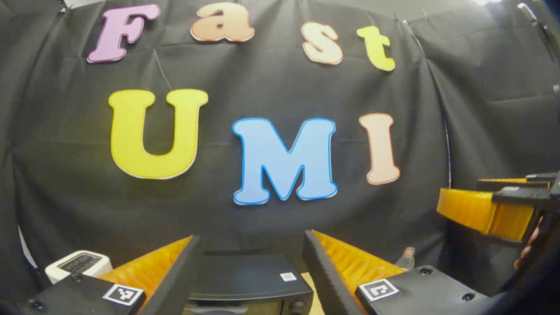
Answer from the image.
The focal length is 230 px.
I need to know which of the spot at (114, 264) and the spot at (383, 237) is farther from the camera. The spot at (383, 237)
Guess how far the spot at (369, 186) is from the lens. 82.3 cm
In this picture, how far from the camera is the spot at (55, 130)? 50.6 cm
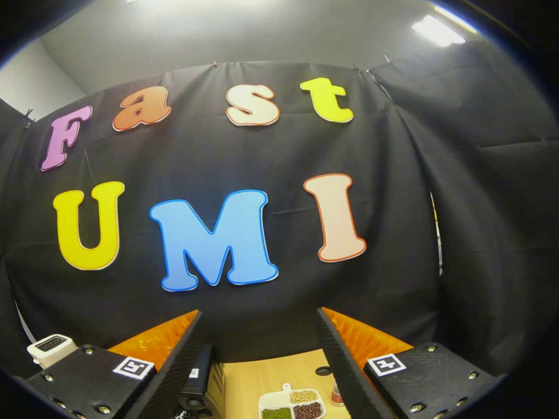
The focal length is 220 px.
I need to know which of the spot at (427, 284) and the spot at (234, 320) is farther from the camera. The spot at (427, 284)
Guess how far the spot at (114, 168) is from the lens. 50.8 cm
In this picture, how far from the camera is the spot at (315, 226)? 62.8 cm
